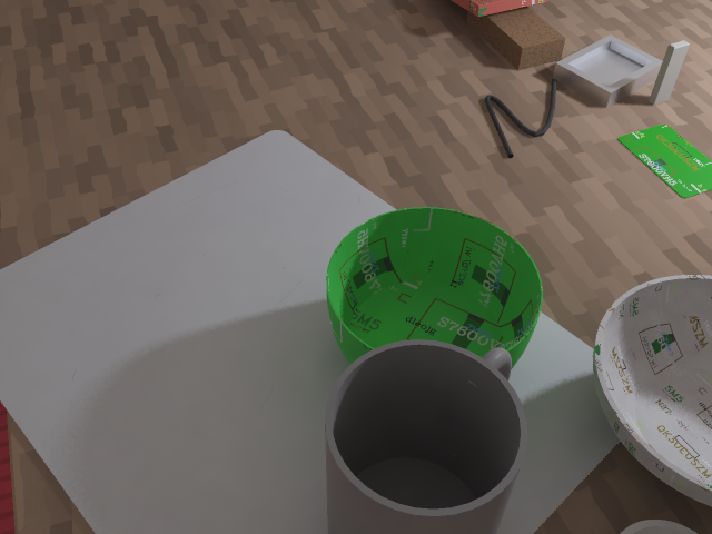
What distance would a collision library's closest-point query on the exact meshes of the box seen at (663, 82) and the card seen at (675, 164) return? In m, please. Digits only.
0.028

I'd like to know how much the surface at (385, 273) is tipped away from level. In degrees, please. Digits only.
66

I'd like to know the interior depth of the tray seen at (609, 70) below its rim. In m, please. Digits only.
0.008

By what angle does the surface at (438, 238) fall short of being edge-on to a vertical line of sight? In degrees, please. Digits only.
8

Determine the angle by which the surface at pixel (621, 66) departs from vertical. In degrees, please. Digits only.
90

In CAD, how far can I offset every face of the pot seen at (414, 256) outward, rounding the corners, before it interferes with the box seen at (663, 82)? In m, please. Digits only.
0.293

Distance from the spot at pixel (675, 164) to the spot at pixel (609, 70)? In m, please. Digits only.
0.133

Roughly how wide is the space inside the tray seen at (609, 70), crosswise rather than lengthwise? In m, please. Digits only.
0.048

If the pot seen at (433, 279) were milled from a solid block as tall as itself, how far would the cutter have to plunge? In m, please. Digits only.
0.057

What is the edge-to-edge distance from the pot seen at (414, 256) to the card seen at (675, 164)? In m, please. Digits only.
0.203

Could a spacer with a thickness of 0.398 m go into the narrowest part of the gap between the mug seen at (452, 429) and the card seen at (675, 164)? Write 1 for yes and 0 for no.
0

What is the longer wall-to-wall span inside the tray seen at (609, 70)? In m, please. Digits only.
0.067

